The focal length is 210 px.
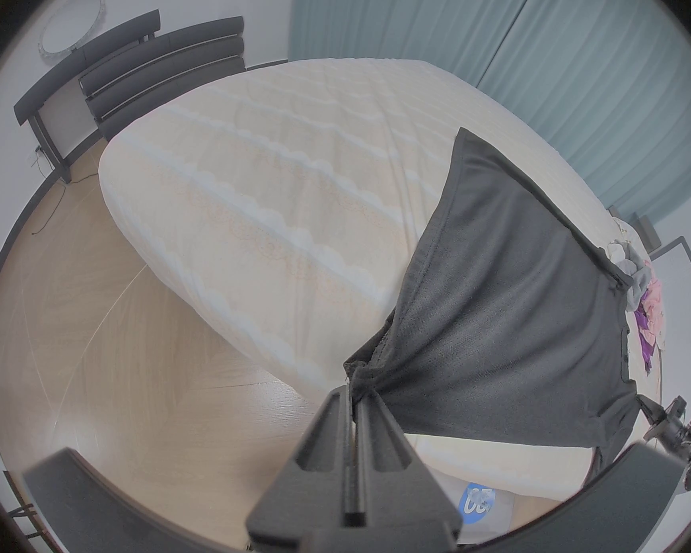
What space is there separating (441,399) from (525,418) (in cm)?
10.4

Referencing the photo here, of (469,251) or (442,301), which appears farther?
(469,251)

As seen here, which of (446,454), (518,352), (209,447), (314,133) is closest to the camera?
(446,454)

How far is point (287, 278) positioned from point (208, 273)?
64mm

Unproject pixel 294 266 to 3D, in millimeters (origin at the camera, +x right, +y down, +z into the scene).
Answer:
(-37, -7, 150)

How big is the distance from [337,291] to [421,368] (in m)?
0.081

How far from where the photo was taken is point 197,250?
0.479 feet

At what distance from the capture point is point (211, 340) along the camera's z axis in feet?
1.660

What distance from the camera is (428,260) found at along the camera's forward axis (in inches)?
6.32

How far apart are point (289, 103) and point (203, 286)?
28.2 cm

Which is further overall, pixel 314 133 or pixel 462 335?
pixel 314 133

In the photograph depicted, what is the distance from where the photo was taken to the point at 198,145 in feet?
0.600

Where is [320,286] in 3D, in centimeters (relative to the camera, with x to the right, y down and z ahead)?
(-1.8, 0.7, 14.8)

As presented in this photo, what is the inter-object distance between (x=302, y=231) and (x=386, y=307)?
87mm

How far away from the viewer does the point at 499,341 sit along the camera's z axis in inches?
5.68

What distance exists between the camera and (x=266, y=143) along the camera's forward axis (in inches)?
7.79

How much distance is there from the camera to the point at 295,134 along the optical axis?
213 mm

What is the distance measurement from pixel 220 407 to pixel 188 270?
0.490 meters

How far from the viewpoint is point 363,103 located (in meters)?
0.286

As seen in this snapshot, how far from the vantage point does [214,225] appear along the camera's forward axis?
152mm

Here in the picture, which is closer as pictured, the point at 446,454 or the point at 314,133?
the point at 446,454

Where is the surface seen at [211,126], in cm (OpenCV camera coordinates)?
(-16.8, -18.7, 20.0)

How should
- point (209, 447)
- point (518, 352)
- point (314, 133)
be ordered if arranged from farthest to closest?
point (209, 447) → point (314, 133) → point (518, 352)
